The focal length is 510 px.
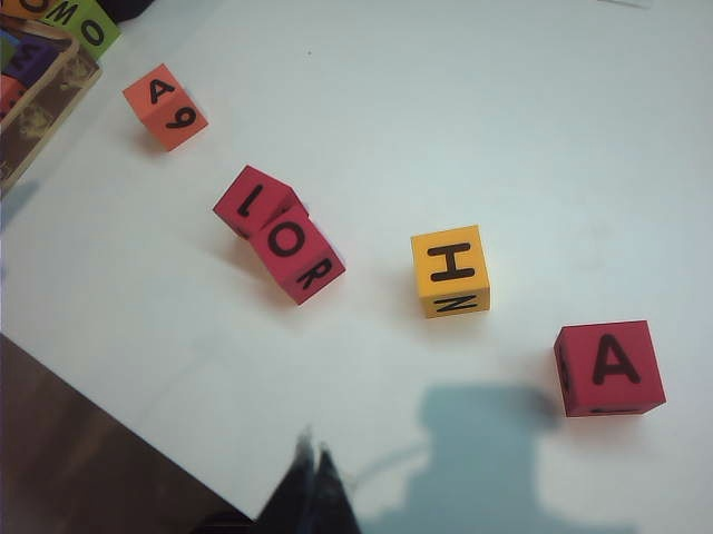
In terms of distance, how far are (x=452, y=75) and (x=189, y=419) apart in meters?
0.39

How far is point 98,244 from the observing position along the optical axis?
50.2 cm

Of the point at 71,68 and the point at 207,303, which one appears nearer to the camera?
the point at 207,303

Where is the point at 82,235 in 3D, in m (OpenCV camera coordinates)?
(-0.281, -0.030, 0.512)

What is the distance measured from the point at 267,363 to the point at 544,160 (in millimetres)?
287

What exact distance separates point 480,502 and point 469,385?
0.08 meters

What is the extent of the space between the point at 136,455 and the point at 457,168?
44.01 inches

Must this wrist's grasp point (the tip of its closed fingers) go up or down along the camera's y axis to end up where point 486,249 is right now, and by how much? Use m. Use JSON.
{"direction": "up", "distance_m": 0.050}

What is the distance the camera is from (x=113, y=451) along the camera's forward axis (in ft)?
4.02

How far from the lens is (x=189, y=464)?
395mm

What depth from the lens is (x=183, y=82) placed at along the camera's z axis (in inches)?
22.37

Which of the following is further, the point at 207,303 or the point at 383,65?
the point at 383,65

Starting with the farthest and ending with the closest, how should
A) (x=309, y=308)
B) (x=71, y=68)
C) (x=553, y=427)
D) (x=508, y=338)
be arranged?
(x=71, y=68) → (x=309, y=308) → (x=508, y=338) → (x=553, y=427)

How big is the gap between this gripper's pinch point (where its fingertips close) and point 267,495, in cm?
31.4

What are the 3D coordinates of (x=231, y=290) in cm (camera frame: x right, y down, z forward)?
(-11.7, 2.3, 44.9)

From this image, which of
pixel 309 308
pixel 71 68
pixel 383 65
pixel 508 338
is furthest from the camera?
pixel 71 68

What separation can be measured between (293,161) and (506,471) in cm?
32.5

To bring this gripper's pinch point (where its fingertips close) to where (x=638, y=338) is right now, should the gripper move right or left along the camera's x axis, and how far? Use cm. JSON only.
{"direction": "right", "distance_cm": 17.9}

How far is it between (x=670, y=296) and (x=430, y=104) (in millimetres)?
262

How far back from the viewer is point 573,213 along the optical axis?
1.335 ft

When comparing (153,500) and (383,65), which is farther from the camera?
(153,500)

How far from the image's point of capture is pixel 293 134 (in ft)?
1.65

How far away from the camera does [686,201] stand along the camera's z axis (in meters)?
0.39

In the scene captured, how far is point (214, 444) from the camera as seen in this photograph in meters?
0.40

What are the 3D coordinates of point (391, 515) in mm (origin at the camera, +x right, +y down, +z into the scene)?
(20, 172, 350)

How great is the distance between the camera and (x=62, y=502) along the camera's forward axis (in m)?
1.21

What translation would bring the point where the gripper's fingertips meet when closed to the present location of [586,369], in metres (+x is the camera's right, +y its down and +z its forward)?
(0.146, 0.027, 0.217)
